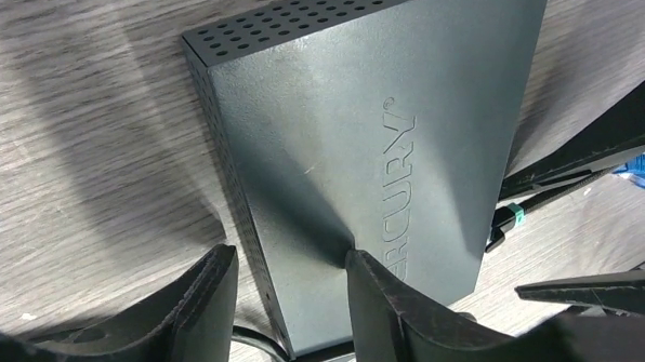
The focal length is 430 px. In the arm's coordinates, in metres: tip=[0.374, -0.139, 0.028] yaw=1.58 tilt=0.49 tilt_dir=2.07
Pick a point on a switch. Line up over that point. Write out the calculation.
Switch: pixel (386, 135)
Spot straight below the gripper: (290, 254)
Error right in the picture ≈ 0.025 m
Error up in the picture ≈ 0.047 m
Picture right, in the arm's axes = (cos(yaw), sin(yaw)) = (cos(1.58), sin(1.58)) = (-0.009, 1.000)
Picture up, in the arm's axes = (-sin(yaw), cos(yaw)) = (-1.000, -0.009)
Move = error right * picture right + error up * picture up = 0.025 * (-0.009, 1.000) + 0.047 * (-1.000, -0.009) = (-0.047, 0.025) m
Goal = tip + move = (0.374, -0.139) + (-0.047, 0.025) = (0.327, -0.114) m
Length of the move = sqrt((-0.047)^2 + 0.025^2) = 0.053 m
Already lined up (within 0.02 m)? 0.053 >= 0.02, so no
